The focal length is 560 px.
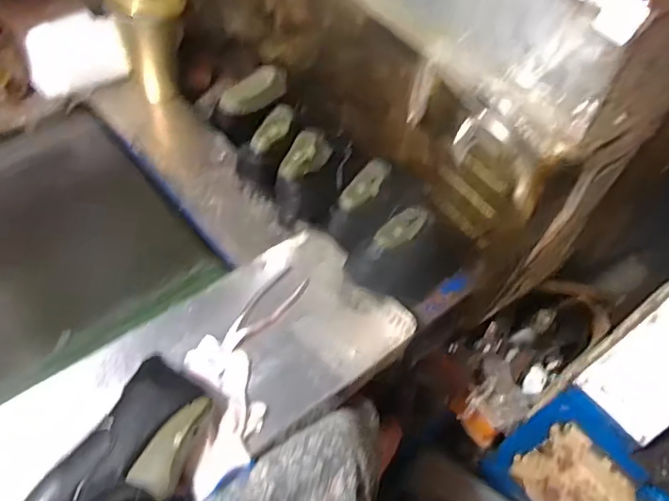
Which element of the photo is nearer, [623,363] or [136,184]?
[623,363]

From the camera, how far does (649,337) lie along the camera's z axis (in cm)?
82.9

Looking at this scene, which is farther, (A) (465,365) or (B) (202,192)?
(A) (465,365)

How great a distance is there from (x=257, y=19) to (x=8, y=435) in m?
0.706

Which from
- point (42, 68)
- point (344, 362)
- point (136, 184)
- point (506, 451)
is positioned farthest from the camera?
point (506, 451)

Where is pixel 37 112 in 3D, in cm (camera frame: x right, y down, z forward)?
(-50.7, -23.4, 95.5)

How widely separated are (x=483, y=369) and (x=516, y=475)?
0.218 m

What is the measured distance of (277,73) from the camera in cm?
100.4

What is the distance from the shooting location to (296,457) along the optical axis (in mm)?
600

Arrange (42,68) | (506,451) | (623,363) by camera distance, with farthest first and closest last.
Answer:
(506,451) → (42,68) → (623,363)

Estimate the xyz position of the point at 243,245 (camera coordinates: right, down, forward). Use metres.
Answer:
(-0.135, -0.007, 0.825)

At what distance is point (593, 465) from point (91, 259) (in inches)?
37.00

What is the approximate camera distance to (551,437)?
0.955 m

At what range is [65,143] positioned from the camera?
0.961 metres

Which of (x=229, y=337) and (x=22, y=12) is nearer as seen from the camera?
(x=229, y=337)

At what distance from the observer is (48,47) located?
3.041 ft

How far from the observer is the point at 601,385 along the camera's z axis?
0.838 meters

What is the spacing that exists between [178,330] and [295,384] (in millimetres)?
164

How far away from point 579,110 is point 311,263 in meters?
0.401

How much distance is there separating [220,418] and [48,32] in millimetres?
702

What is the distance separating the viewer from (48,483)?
519mm

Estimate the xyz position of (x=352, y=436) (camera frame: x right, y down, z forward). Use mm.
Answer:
(21, 216, 640)

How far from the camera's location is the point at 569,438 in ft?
3.030
